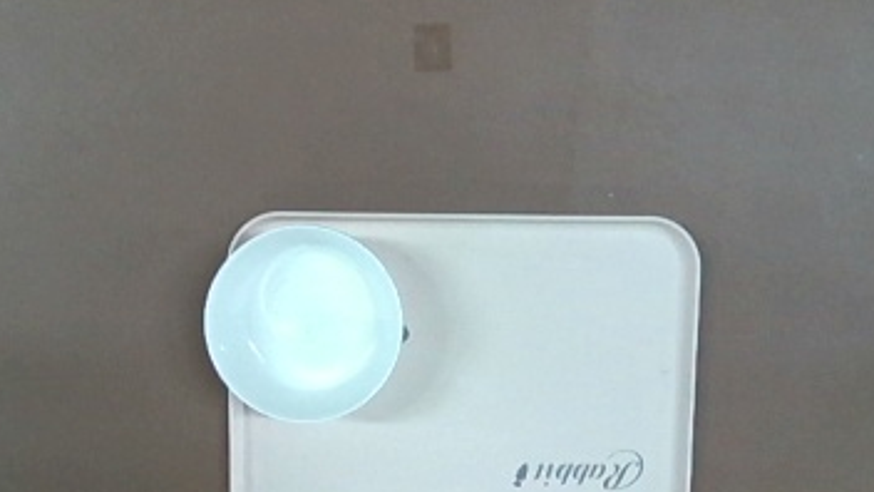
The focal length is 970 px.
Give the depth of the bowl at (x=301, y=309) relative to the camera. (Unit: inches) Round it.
Roughly 24 in from the viewpoint.
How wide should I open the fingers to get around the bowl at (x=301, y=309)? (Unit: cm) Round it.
Just about 12 cm.
